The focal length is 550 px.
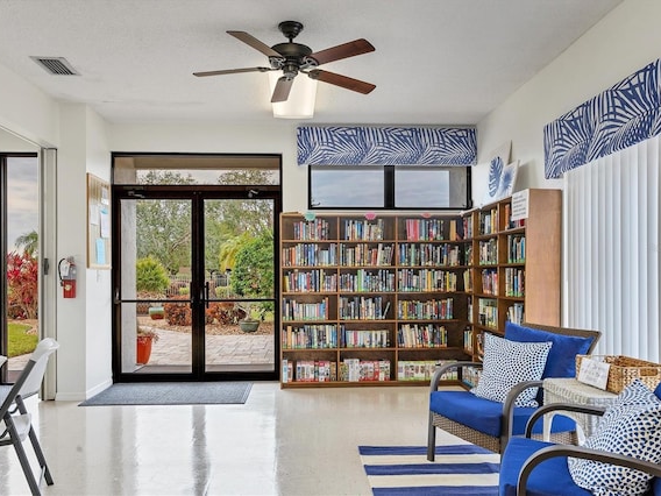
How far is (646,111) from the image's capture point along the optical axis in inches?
121

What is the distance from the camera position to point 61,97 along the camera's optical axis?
203 inches

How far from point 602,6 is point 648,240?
1.49 m

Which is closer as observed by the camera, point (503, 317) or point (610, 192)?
point (610, 192)

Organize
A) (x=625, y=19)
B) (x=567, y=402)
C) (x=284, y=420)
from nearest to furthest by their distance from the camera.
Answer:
(x=567, y=402) → (x=625, y=19) → (x=284, y=420)

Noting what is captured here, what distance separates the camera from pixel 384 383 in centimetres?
598

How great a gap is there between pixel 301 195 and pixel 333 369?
1.97 metres

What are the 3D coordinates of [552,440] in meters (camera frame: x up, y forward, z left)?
(-1.09, 3.14, -1.26)

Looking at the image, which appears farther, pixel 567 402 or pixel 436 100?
pixel 436 100

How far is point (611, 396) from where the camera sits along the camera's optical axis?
2.66 metres

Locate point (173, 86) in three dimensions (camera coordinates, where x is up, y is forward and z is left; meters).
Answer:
(1.44, 4.89, 1.40)

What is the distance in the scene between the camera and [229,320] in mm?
6250

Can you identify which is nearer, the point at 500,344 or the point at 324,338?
the point at 500,344

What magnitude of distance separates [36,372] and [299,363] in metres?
3.25

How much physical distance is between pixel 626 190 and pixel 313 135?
3489 mm

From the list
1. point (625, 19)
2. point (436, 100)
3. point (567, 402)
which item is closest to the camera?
point (567, 402)

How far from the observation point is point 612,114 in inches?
134

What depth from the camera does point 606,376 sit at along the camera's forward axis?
2772 millimetres

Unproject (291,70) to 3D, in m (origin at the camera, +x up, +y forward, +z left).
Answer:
(1.19, 3.69, 0.26)

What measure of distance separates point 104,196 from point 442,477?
14.5ft

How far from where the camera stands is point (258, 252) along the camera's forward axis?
6304 millimetres

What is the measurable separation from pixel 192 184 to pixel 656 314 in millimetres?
4720

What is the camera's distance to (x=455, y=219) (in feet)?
20.4
